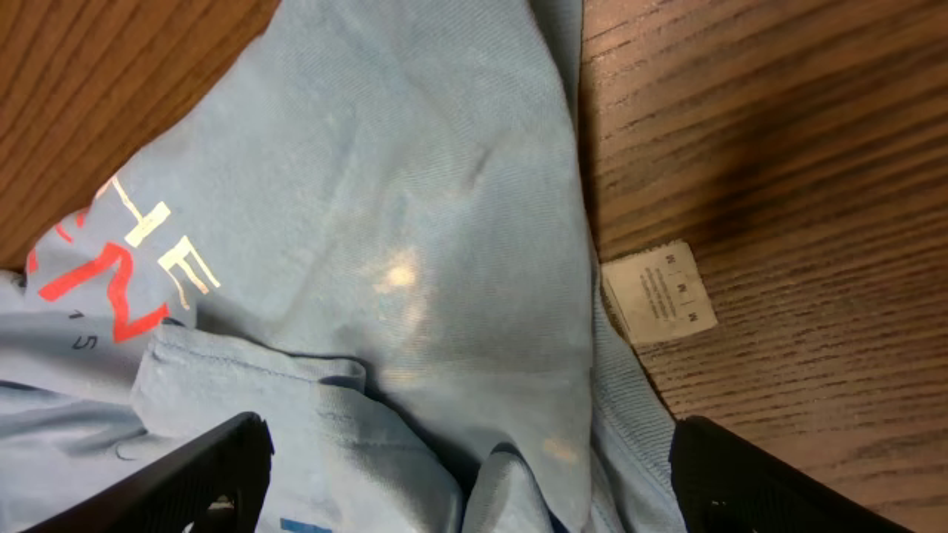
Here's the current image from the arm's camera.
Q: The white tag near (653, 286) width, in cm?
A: around 2.3 cm
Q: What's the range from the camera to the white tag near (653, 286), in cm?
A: around 13.3 cm
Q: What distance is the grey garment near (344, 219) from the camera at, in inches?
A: around 6.2 in
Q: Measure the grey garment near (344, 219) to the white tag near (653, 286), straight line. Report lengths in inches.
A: around 3.8 in
